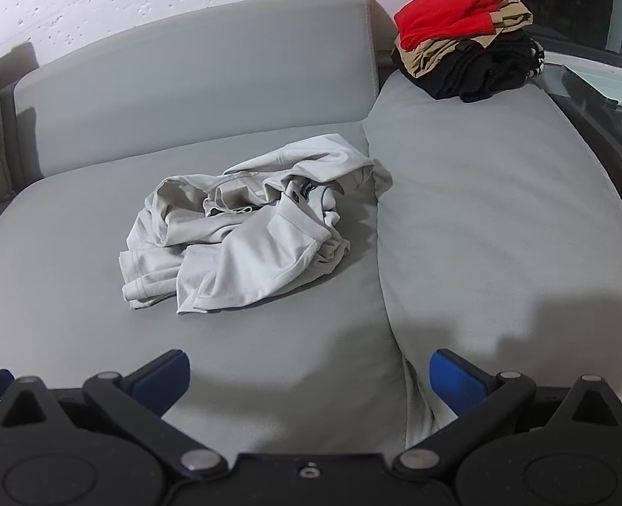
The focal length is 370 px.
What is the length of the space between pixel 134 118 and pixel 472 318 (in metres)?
0.697

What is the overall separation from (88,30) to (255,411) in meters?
0.908

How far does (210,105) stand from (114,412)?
0.674 metres

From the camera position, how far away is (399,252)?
0.374m

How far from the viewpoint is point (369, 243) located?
1.337 feet

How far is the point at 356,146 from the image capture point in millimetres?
568

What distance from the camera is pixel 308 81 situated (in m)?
0.622

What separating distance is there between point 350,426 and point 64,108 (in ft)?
2.759

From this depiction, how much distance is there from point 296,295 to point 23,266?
460mm

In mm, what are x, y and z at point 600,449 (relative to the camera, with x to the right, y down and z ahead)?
(55, 36, 47)

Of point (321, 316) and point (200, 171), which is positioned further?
point (200, 171)

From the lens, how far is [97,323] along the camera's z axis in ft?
1.174

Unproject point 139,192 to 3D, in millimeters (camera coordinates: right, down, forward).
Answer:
(-279, -100, 558)

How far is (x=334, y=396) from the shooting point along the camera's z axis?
273 mm

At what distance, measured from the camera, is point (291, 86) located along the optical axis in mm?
627

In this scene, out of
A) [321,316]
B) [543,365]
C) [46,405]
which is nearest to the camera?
[46,405]

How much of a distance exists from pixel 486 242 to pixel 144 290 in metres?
0.345

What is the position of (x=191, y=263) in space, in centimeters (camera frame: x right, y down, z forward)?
(-12.6, 1.1, 38.1)

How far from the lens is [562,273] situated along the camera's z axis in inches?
10.67

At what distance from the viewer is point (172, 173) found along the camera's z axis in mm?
583

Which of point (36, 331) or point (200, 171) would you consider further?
point (200, 171)

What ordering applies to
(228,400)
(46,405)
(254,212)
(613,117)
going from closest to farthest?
(46,405)
(228,400)
(254,212)
(613,117)

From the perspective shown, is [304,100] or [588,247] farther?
[304,100]
